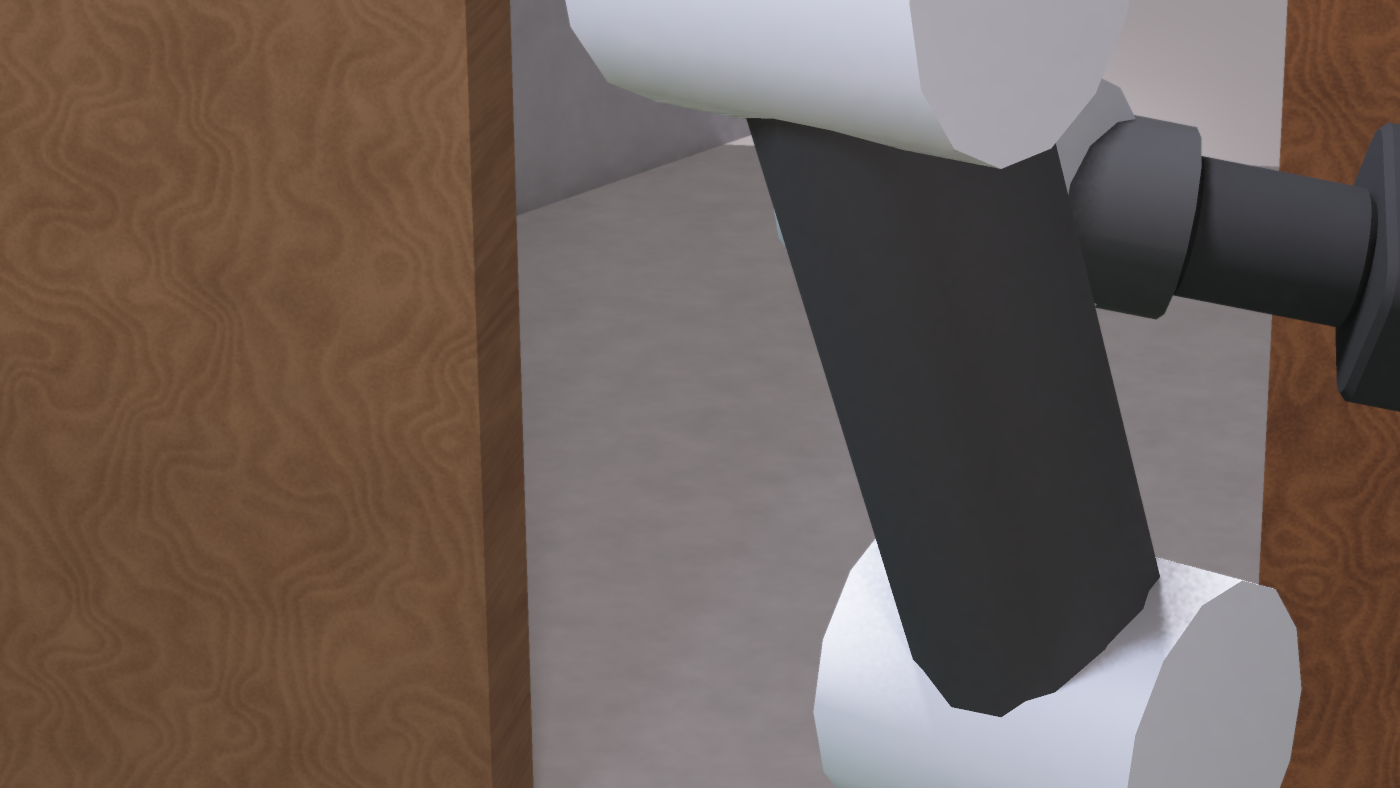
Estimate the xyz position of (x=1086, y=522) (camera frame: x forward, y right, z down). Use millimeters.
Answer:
(733, 84, 28)

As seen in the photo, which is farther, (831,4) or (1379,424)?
(1379,424)

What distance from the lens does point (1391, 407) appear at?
1.039m

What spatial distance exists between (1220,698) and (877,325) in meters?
0.140

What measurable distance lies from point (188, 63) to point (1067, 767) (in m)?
1.832

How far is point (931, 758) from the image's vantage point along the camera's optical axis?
2.547 feet

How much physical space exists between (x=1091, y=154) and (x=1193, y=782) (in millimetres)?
301

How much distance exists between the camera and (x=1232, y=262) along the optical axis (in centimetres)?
103.0

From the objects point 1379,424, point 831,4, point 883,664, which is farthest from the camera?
point 1379,424

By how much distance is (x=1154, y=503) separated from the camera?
3.563 m

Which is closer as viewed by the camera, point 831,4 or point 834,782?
point 831,4

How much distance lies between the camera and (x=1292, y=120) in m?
2.530

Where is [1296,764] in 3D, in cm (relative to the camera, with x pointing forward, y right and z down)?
(270.4, 48.1, 29.9)

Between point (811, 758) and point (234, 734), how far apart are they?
0.567 metres

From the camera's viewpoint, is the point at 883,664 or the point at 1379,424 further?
the point at 1379,424

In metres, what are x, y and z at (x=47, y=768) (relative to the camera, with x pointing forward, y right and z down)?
(2.721, -0.529, 0.304)

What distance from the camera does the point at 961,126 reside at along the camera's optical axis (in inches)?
25.06

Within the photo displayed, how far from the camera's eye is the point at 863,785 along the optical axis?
0.797 metres

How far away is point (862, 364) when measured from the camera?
706mm

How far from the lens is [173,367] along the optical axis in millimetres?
2580

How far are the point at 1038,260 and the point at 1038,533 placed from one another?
0.068m

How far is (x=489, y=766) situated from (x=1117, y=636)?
6.311 feet

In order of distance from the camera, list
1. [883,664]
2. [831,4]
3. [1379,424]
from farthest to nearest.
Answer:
[1379,424] > [883,664] > [831,4]
